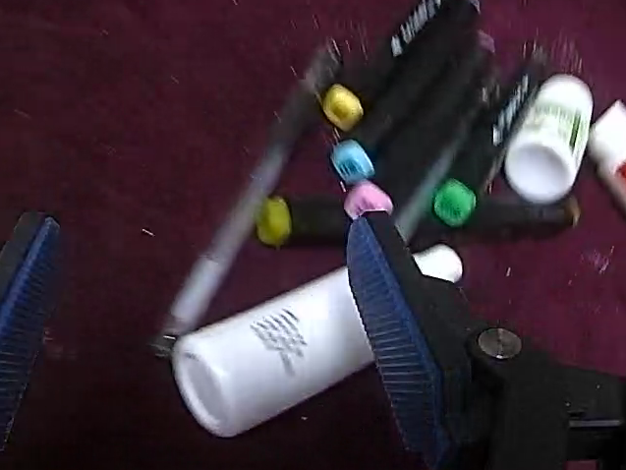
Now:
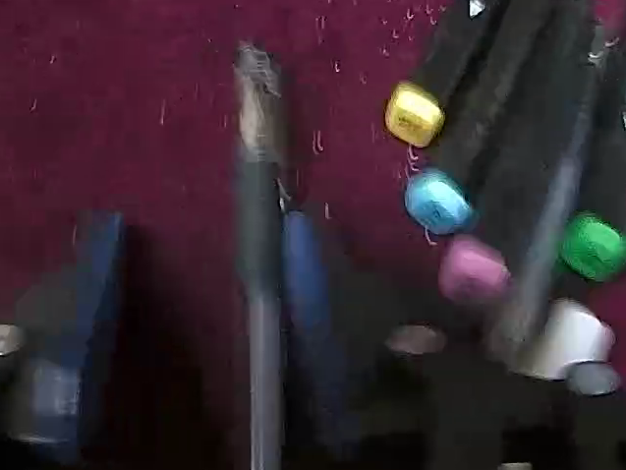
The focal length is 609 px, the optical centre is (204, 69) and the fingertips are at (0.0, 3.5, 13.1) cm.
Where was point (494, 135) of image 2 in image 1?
[397, 125]
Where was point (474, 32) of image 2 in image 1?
[393, 63]
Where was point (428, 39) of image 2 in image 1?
[360, 65]
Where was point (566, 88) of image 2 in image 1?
[456, 104]
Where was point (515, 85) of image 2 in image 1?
[418, 98]
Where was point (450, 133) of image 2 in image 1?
[367, 121]
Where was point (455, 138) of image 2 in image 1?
[370, 124]
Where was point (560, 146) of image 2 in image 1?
[444, 139]
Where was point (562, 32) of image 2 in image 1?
[460, 69]
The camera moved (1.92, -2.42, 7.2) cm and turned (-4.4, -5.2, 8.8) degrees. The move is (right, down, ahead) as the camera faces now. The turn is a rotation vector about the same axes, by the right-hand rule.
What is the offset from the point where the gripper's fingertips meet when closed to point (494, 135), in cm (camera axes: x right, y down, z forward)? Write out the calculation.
Match in image 1: (397, 125)
Lens distortion: large, but it mostly cancels out here
Without the rotation = (397, 125) rotated by (4.4, 5.2, -8.8) degrees = (462, 44)
Parallax in y = 44 − 135 = -91 px
Pixels from centre = 44 − 69 = -25 px
Depth = (focal length × move down − pixels from centre × move ahead) ÷ parallax = (609 × (-2.42) − (-25) × 7.2) ÷ (-91) = (-1473.78 − (-180)) ÷ (-91) = -1293.78 ÷ (-91) = 14.2 cm
Right of the camera ≈ 7.4 cm
Down from the camera ≈ 1.7 cm
Offset = (right, down, depth) − fingertips = (7.4, 1.7, 14.2) − (0.0, 3.5, 13.1) = (7.4, -1.8, 1.1) cm
Would the fingertips close on that exact spot? no
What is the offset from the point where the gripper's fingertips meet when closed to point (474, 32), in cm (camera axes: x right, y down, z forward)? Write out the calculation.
Match in image 1: (393, 63)
Lens distortion: large, but it mostly cancels out here
Without the rotation = (393, 63) rotated by (4.4, 5.2, -8.8) degrees = (450, -19)
Parallax in y = -19 − 32 = -51 px
Pixels from centre = -19 − 69 = -88 px
Depth = (focal length × move down − pixels from centre × move ahead) ÷ parallax = (609 × (-2.42) − (-88) × 7.2) ÷ (-51) = (-1473.78 − (-633.6)) ÷ (-51) = -840.18 ÷ (-51) = 16.5 cm
Right of the camera ≈ 7.8 cm
Down from the camera ≈ -1.1 cm
Offset = (right, down, depth) − fingertips = (7.8, -1.1, 16.5) − (0.0, 3.5, 13.1) = (7.8, -4.6, 3.4) cm
Would the fingertips close on that exact spot? no
